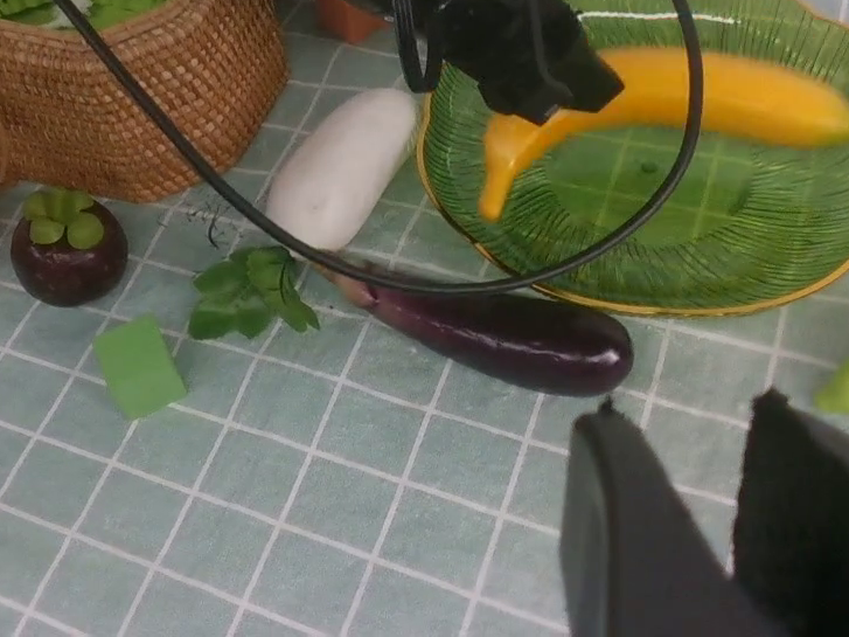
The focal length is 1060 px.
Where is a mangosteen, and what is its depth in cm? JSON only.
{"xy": [68, 253], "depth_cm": 57.8}
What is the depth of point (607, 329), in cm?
49.6
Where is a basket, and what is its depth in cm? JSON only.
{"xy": [26, 115], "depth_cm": 61.6}
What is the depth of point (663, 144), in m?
0.61
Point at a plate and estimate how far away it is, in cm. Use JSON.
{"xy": [773, 217], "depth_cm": 56.1}
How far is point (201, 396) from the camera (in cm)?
55.9
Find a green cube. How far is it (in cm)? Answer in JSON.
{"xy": [145, 383], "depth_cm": 54.4}
